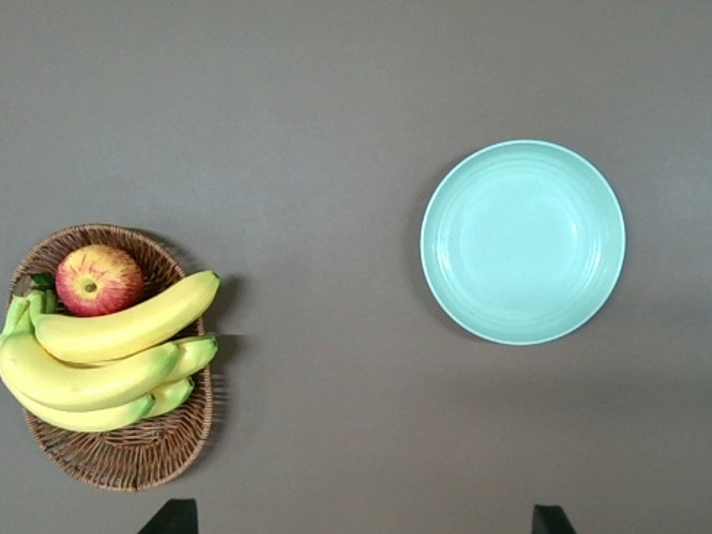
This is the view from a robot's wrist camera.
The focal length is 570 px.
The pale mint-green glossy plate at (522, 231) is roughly 8 in across.
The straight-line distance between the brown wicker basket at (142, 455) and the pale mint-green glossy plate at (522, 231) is 18 in.
